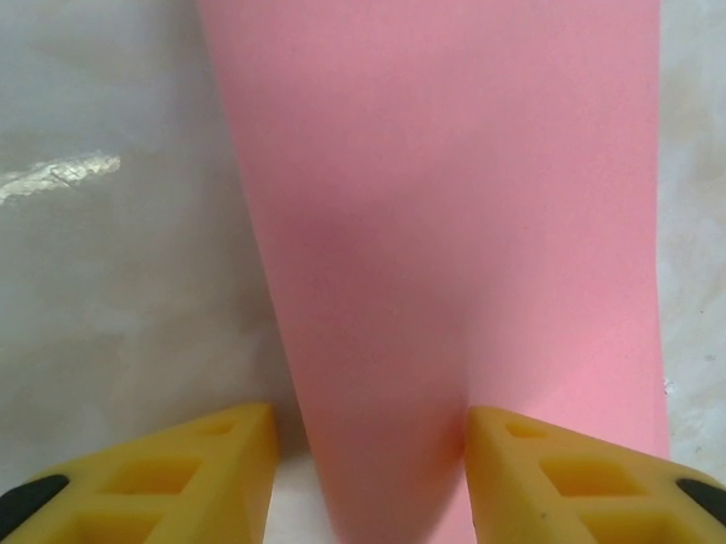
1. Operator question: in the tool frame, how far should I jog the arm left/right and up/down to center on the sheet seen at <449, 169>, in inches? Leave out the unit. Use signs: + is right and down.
[0.6, -1.8]
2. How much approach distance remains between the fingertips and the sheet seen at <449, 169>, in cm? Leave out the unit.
1.9
